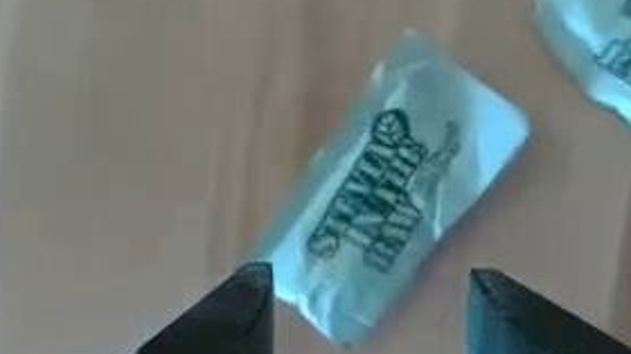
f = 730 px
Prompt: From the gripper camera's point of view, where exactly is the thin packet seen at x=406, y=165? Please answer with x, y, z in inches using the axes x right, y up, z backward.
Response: (0.7, 0.1, -5.9)

